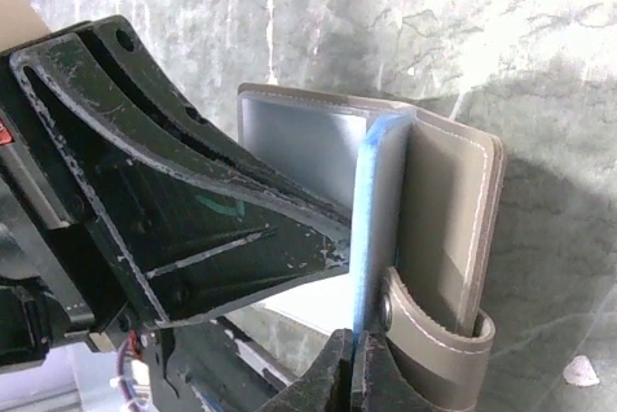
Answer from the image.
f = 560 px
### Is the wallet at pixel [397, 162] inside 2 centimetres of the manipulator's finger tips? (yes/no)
no

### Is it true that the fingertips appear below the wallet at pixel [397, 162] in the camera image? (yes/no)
yes

